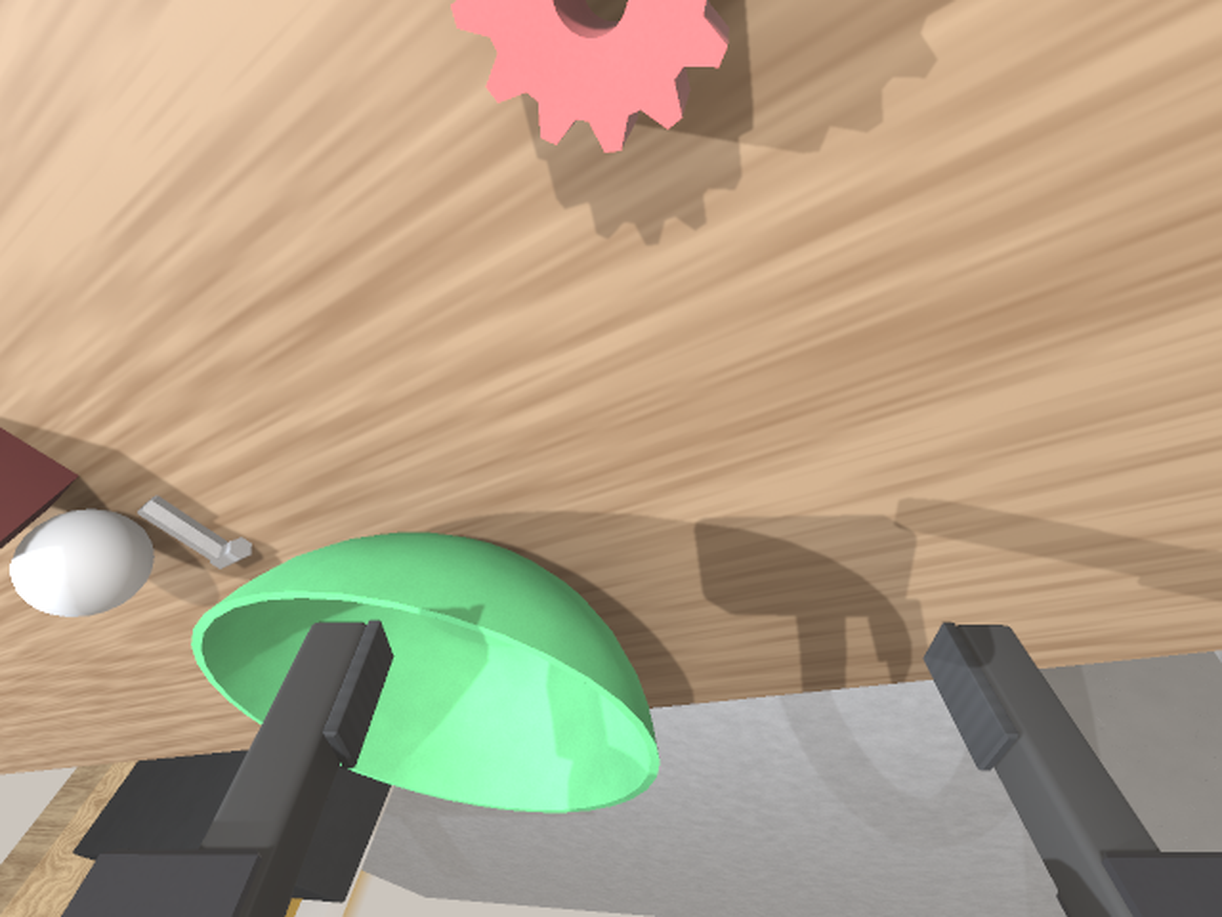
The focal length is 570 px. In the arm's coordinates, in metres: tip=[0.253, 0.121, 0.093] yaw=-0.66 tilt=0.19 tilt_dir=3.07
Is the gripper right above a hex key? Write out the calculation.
Hex key: at (193, 533)
Going straight down, the gripper lands at: (683, 427)
Error right in the image ~ -0.186 m
Error up in the image ~ -0.075 m
Image right, in the arm's axes = (cos(yaw), sin(yaw)) = (cos(-0.66), sin(-0.66)) = (0.790, -0.613)
Image up, in the arm's axes = (-sin(yaw), cos(yaw)) = (0.613, 0.790)
Move = error right * image right + error up * image up = -0.186 * (0.790, -0.613) + (-0.075) * (0.613, 0.790) = (-0.193, 0.055) m
New position = tip + move = (0.253, 0.121) + (-0.193, 0.055) = (0.060, 0.176) m
Length of the move = sqrt((-0.193)**2 + 0.055**2) = 0.201 m
Lined up (within 0.02 m)? 0.201 >= 0.02, so no
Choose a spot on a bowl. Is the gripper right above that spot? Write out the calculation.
Bowl: at (451, 677)
Going straight down, the gripper lands at: (683, 427)
Error right in the image ~ -0.091 m
Error up in the image ~ -0.148 m
Image right, in the arm's axes = (cos(yaw), sin(yaw)) = (cos(-0.66), sin(-0.66)) = (0.790, -0.613)
Image up, in the arm's axes = (-sin(yaw), cos(yaw)) = (0.613, 0.790)
Move = error right * image right + error up * image up = -0.091 * (0.790, -0.613) + (-0.148) * (0.613, 0.790) = (-0.163, -0.061) m
New position = tip + move = (0.253, 0.121) + (-0.163, -0.061) = (0.090, 0.060) m
Length of the move = sqrt((-0.163)**2 + (-0.061)**2) = 0.174 m
Lined up (within 0.02 m)? 0.174 >= 0.02, so no
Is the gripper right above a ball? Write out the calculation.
Ball: at (83, 562)
Going straight down, the gripper lands at: (683, 427)
Error right in the image ~ -0.210 m
Error up in the image ~ -0.068 m
Image right, in the arm's axes = (cos(yaw), sin(yaw)) = (cos(-0.66), sin(-0.66)) = (0.790, -0.613)
Image up, in the arm's axes = (-sin(yaw), cos(yaw)) = (0.613, 0.790)
Move = error right * image right + error up * image up = -0.210 * (0.790, -0.613) + (-0.068) * (0.613, 0.790) = (-0.208, 0.075) m
New position = tip + move = (0.253, 0.121) + (-0.208, 0.075) = (0.045, 0.196) m
Length of the move = sqrt((-0.208)**2 + 0.075**2) = 0.221 m
Lined up (within 0.02 m)? 0.221 >= 0.02, so no
